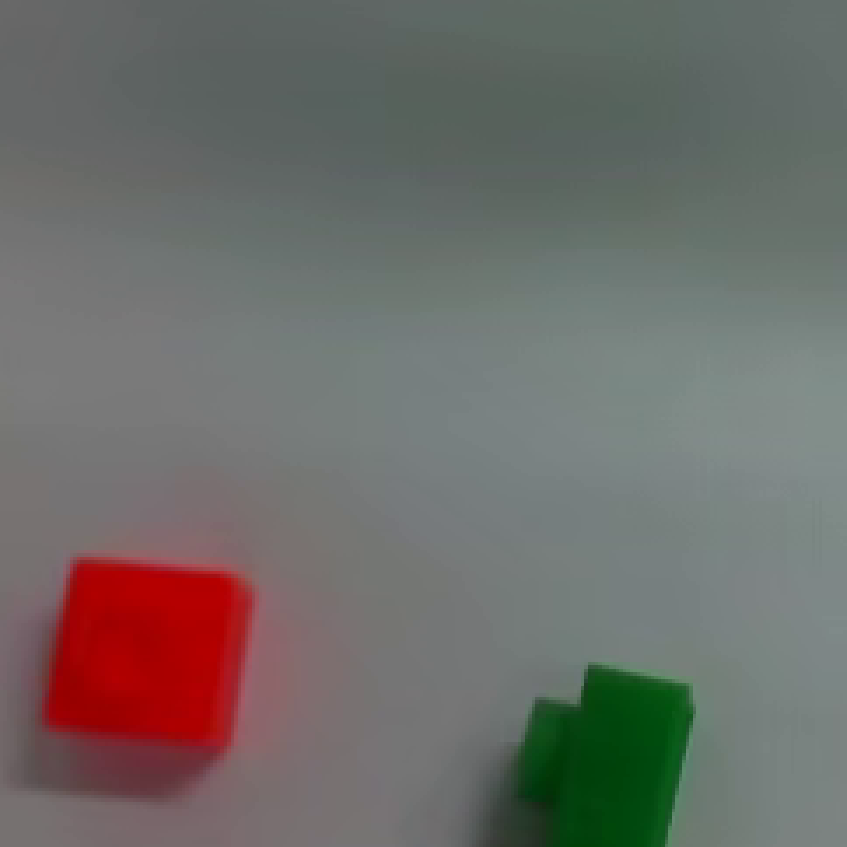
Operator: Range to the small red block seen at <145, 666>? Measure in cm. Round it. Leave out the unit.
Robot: 20
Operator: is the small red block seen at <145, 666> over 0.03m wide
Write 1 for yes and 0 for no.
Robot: 0
